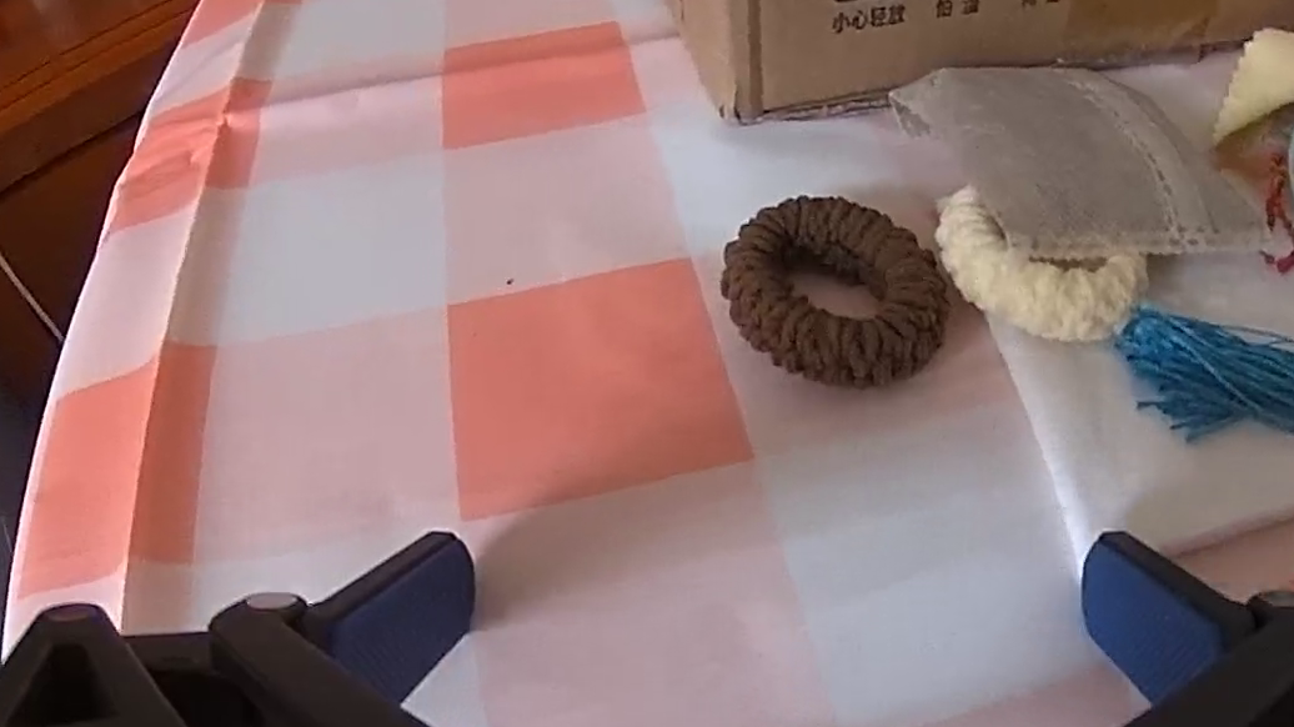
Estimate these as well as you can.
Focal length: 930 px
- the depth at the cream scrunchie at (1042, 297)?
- ~17.0 centimetres.
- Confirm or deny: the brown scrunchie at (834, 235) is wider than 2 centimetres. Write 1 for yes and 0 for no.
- 1
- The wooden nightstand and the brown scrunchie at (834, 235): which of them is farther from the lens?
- The wooden nightstand.
